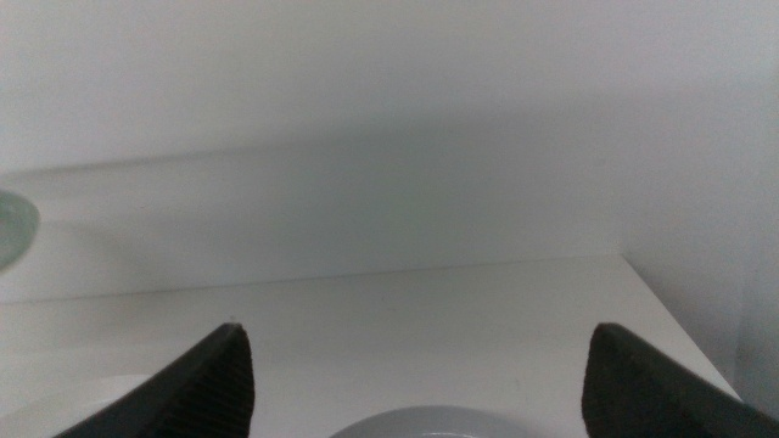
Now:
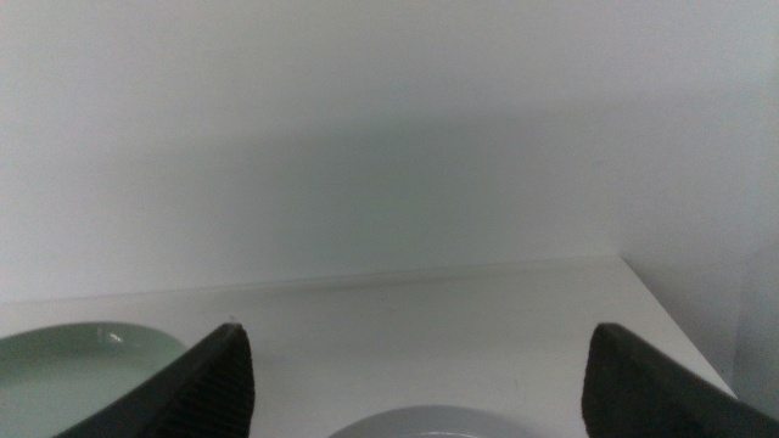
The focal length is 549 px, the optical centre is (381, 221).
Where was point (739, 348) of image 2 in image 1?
[740, 347]
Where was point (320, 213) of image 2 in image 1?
[320, 212]
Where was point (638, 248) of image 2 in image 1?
[639, 247]
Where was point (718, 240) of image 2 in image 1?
[720, 238]
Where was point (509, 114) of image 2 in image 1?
[509, 113]
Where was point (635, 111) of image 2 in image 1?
[637, 109]
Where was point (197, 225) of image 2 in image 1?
[197, 225]
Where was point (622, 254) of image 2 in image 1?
[623, 253]
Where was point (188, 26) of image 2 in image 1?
[187, 24]
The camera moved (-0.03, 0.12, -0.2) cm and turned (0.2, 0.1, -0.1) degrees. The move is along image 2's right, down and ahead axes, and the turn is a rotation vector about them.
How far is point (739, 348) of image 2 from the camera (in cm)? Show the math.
In image 1: (740, 347)
Lens distortion: small
Without the rotation = (740, 347) rotated by (-0.2, -0.1, 0.1) degrees = (739, 349)
Disparity in y = 349 - 348 = 1 px, too small to triangulate
Depth by eye ≈ 65.1 cm
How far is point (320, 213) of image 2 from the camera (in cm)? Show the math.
In image 1: (320, 212)
Lens distortion: small
Without the rotation = (320, 212) rotated by (-0.2, -0.1, 0.1) degrees = (319, 214)
Disparity in x = 319 - 320 = -1 px, too small to triangulate
Depth by eye ≈ 64.3 cm
